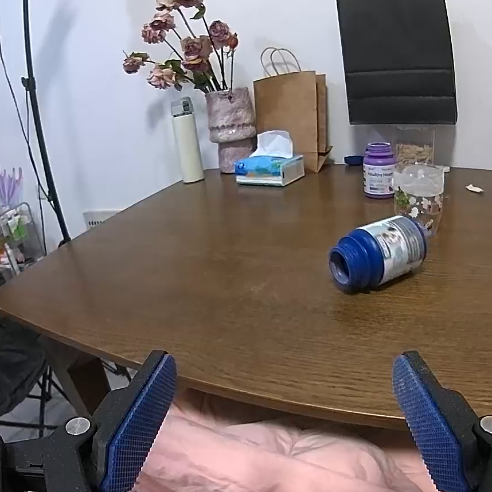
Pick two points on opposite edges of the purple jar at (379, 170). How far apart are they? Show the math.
True size: about 10.4 cm
Edge pixels: (379, 142), (379, 198)
Size in pixels = 198 - 142 = 56 px
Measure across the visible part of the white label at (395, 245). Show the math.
True size: about 6.0 cm
Edge pixels: (386, 219), (405, 272)
Size in pixels = sqrt((405 - 386)^2 + (272 - 219)^2) = 56 px
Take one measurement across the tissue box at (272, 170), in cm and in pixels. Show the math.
True size: about 16.3 cm
Edge pixels: (235, 172), (304, 169)
Size in pixels = sqrt((304 - 235)^2 + (172 - 169)^2) = 69 px
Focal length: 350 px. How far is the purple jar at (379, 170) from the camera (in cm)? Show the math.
Distance = focal length * true size / size in pixels = 350 * 10.4 / 56 = 65.0 cm
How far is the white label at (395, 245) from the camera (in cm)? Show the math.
Distance = focal length * true size / size in pixels = 350 * 6.0 / 56 = 37.5 cm
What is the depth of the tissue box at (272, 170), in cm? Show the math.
Distance = focal length * true size / size in pixels = 350 * 16.3 / 69 = 82.7 cm
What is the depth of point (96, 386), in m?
0.570
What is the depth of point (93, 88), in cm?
113.9
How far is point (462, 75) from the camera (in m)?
0.728
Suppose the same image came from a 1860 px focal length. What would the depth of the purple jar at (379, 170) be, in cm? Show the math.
Distance = focal length * true size / size in pixels = 1860 * 10.4 / 56 = 345.4 cm
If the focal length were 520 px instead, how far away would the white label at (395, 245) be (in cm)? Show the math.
Distance = focal length * true size / size in pixels = 520 * 6.0 / 56 = 55.7 cm
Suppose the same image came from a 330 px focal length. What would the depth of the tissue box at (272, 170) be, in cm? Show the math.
Distance = focal length * true size / size in pixels = 330 * 16.3 / 69 = 78.0 cm
